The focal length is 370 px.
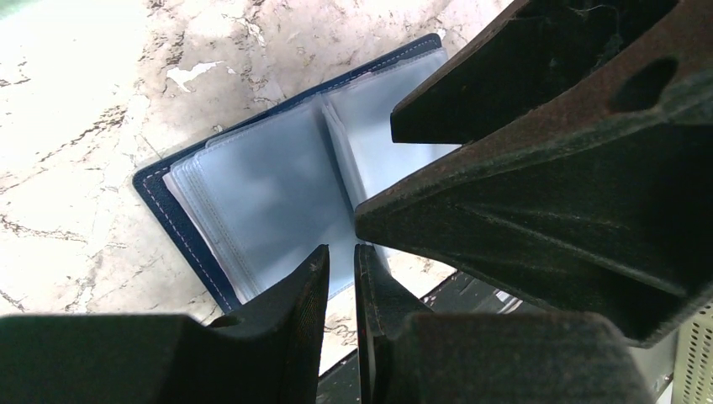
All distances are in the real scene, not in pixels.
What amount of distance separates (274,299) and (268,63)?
107 millimetres

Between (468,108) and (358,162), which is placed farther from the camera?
(358,162)

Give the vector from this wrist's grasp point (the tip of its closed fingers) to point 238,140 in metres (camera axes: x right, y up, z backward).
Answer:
(-0.043, 0.046, -0.002)

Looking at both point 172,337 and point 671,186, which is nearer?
point 172,337

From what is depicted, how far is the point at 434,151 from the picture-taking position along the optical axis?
20.2 cm

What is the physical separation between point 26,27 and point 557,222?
0.536 ft

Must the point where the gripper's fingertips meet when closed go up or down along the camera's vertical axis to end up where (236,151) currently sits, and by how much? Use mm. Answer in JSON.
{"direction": "up", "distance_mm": 41}

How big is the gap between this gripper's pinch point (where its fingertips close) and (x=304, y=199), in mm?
40

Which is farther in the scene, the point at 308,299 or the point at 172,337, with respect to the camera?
the point at 308,299

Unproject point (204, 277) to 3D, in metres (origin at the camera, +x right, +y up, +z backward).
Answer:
(-0.069, -0.031, -0.162)

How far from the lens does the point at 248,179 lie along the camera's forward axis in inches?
6.24

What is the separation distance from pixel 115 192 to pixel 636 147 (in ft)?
0.524

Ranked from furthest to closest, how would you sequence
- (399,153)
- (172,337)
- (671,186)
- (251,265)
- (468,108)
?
(399,153) > (251,265) > (468,108) > (671,186) > (172,337)

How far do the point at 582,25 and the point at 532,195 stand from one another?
0.194ft

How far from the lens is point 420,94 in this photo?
0.431 ft

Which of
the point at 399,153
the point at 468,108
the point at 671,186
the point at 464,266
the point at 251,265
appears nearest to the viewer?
the point at 671,186

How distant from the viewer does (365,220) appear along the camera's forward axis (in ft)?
0.350

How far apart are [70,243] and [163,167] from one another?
0.043 metres

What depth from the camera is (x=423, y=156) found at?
200 millimetres

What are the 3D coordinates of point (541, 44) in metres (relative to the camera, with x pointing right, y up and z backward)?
(0.054, 0.049, -0.109)

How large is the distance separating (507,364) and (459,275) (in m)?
0.242

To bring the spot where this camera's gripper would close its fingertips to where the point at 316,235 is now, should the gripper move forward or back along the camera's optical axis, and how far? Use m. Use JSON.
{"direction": "forward", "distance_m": 0.036}

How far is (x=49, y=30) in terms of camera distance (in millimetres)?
115

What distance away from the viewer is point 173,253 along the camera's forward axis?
0.154 metres

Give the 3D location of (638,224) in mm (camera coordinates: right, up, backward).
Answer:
(60, -4, -78)

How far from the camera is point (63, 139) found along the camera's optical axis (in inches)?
4.90

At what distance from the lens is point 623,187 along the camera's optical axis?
7.3 centimetres
